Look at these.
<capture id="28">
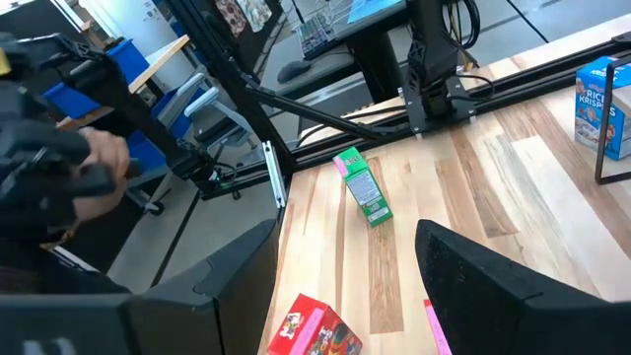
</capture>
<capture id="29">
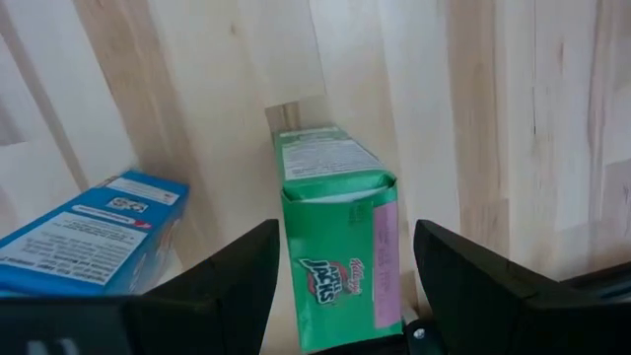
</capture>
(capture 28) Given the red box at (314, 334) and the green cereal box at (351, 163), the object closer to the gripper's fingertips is the red box.
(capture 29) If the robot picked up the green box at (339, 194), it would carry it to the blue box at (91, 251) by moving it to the left in the frame.
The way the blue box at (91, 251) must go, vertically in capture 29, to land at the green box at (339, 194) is up.
